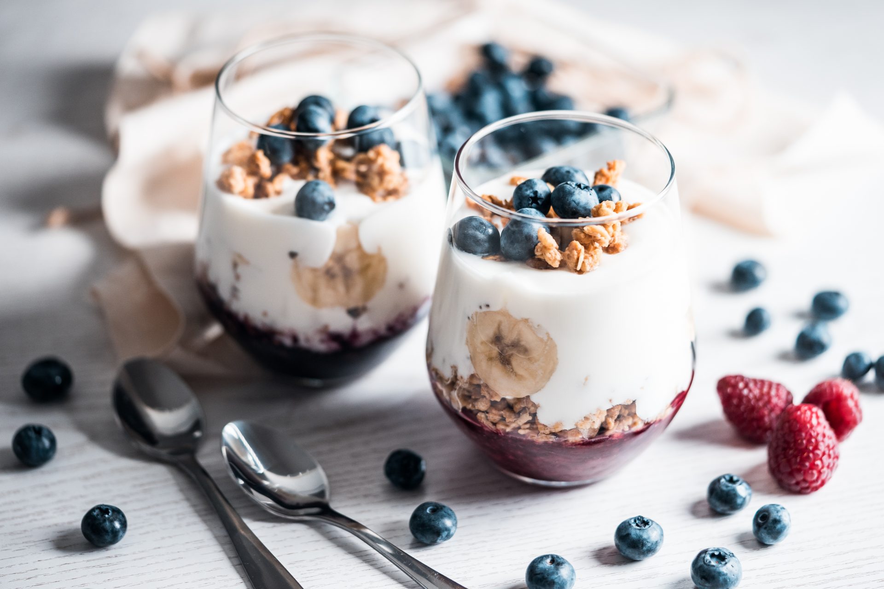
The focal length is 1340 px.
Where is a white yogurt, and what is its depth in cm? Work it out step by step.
Position in the image: (583, 315)
Opposite edges: (434, 299), (692, 327)
Span in the image = √((692 − 434)² + (327 − 299)²) = 260 px
Real span ≈ 8.1 cm
Distance from the camera = focal length × real span / span in the image = 1340 × 8.1 / 260 = 41.7 cm
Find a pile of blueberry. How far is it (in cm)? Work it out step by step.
Position in the image: (503, 102)
Opposite edges: (431, 108), (625, 109)
Span in the image = √((625 − 431)² + (109 − 108)²) = 194 px
Real span ≈ 9.4 cm
Distance from the camera = focal length × real span / span in the image = 1340 × 9.4 / 194 = 64.9 cm
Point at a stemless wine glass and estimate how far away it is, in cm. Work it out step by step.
Position in the image: (562, 296)
Opposite edges: (560, 484), (562, 110)
Span in the image = √((562 − 560)² + (484 − 110)²) = 374 px
Real span ≈ 11.9 cm
Distance from the camera = focal length × real span / span in the image = 1340 × 11.9 / 374 = 42.6 cm
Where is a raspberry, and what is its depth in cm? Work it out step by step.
Position in the image: (803, 449)
Opposite edges: (801, 492), (804, 403)
Span in the image = √((804 − 801)² + (492 − 403)²) = 89 px
Real span ≈ 3.0 cm
Distance from the camera = focal length × real span / span in the image = 1340 × 3.0 / 89 = 45.2 cm
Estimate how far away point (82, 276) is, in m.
0.57
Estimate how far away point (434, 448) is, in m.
0.48
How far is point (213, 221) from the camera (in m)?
0.47
